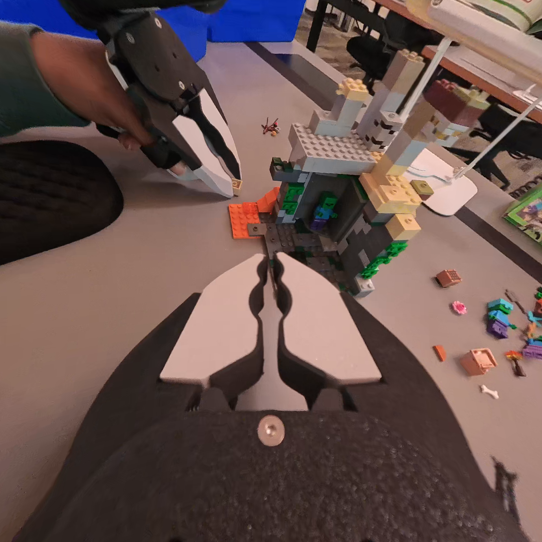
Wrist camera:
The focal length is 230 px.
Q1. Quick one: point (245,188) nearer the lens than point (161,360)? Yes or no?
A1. No

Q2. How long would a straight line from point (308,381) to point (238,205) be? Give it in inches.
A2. About 8.8 in, straight-line.

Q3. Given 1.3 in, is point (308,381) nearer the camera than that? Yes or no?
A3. No

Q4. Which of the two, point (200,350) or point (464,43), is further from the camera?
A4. I think point (464,43).

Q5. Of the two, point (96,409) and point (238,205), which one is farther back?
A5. Farther: point (238,205)

